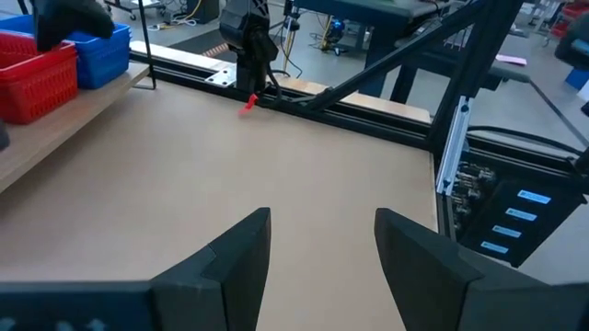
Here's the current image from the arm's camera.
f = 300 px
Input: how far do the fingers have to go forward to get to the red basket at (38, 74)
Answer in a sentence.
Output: In the gripper's forward direction, the gap from the tips to the red basket at (38, 74) measures 10.8 inches.
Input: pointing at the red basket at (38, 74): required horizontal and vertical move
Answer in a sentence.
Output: In the wrist camera view, aligning the jaws with the red basket at (38, 74) takes a move of 12.7 inches to the left and 1.6 inches up.
